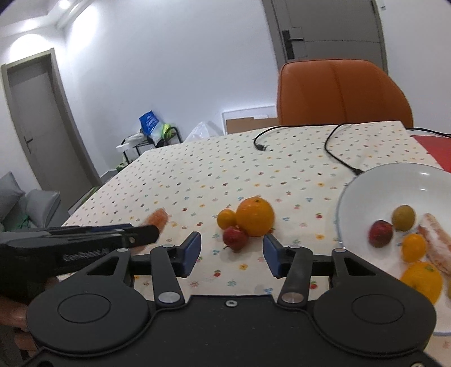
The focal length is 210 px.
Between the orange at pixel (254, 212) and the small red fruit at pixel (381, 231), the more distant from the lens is the orange.
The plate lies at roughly 0.185 m from the camera.
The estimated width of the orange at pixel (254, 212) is 0.041 m.
